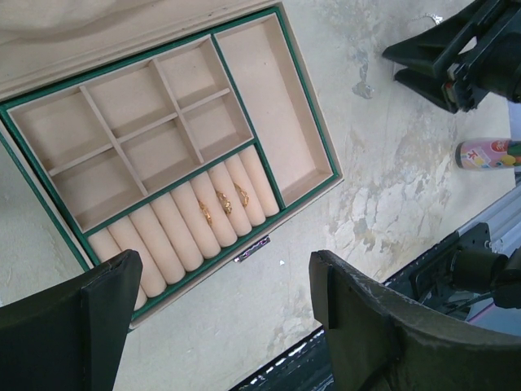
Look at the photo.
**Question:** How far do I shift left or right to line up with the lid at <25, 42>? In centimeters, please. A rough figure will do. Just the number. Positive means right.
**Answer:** -11

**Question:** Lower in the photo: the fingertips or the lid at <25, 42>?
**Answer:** the fingertips

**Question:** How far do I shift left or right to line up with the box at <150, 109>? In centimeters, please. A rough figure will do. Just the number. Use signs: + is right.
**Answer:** -6

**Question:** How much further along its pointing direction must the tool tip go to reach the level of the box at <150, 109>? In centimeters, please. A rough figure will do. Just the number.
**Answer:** 13

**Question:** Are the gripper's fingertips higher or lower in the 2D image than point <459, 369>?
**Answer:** higher

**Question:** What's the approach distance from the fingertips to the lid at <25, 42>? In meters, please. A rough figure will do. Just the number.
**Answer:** 0.10

